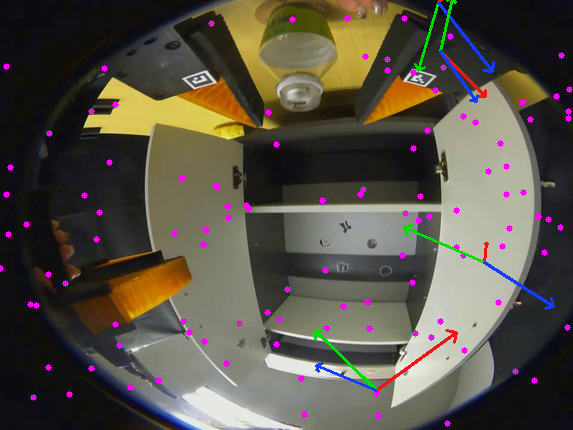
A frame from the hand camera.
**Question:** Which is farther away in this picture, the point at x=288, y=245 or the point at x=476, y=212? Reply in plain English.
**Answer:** The more distant is the point at x=288, y=245.

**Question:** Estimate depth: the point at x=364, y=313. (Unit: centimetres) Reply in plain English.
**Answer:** Looks like 57.9 cm.

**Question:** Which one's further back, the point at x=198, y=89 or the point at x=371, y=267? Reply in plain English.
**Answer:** It's the point at x=371, y=267.

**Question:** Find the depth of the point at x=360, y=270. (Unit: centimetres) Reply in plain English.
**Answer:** 65.0 cm.

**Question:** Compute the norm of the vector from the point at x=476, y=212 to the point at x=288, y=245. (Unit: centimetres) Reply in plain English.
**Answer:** Approximately 66.1 cm.

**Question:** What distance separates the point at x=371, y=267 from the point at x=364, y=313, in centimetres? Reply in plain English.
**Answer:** approx 20.6 cm

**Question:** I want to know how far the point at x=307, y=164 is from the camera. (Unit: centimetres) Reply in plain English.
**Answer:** I'd estimate 67.1 cm.

